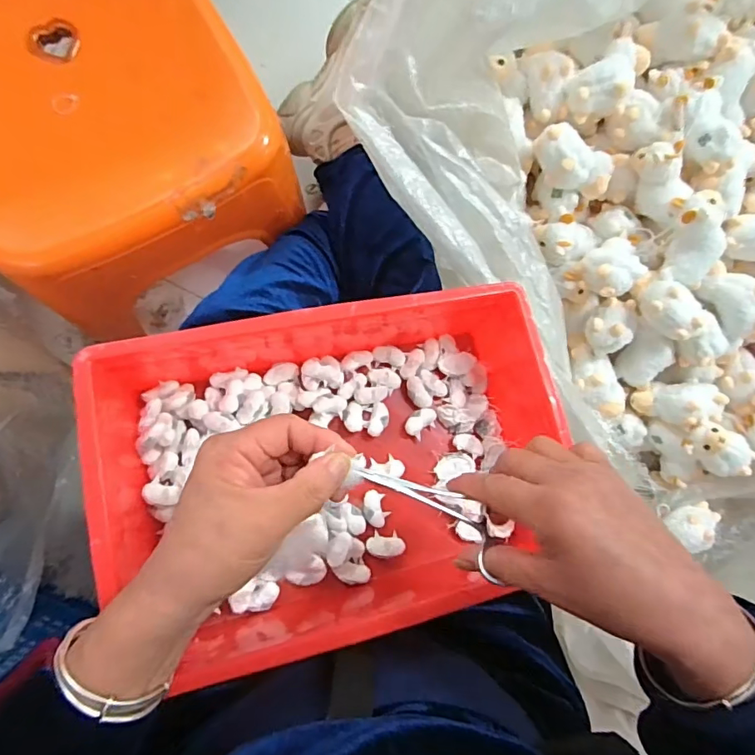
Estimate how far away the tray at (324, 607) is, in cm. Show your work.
Edge pixels: (86, 523), (572, 442)
Physical size ≈ 43.2 cm
Size in the image = √((572 − 86)² + (523 − 442)²) = 493 px
Focal length ≈ 490 px
Depth = focal length × physical size ÷ size in the image = 490 × 43.2 ÷ 493 = 42.9 cm
